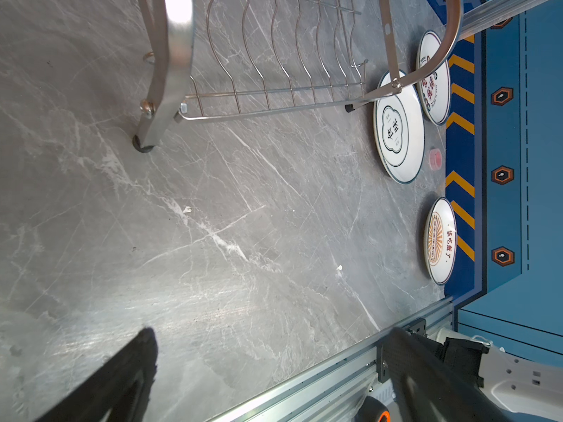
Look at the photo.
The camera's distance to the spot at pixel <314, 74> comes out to 33.2 centimetres.
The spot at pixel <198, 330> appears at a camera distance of 23.0 centimetres.
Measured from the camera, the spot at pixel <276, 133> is 28.9 centimetres away.
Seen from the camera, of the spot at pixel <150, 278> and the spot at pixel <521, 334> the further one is the spot at pixel <521, 334>.
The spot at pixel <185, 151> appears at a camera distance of 22.0 centimetres.
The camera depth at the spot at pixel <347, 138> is 38.2 centimetres.
